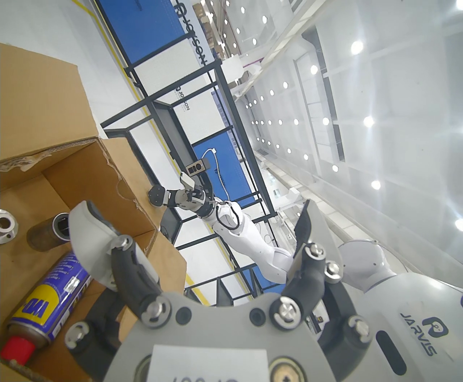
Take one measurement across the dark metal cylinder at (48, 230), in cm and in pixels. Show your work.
Actual size ≈ 4.7 cm
Endpoints: (44, 220), (56, 247)
Apparent size = √((56 − 44)² + (247 − 220)²) = 30 px
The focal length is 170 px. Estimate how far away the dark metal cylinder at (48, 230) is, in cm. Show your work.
Distance = focal length × actual size ÷ apparent size = 170 × 4.7 ÷ 30 = 26.6 cm
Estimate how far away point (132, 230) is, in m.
0.383
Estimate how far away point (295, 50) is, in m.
4.191
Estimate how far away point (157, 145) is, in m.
2.738
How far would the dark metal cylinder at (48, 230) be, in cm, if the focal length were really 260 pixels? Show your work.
Distance = focal length × actual size ÷ apparent size = 260 × 4.7 ÷ 30 = 40.7 cm
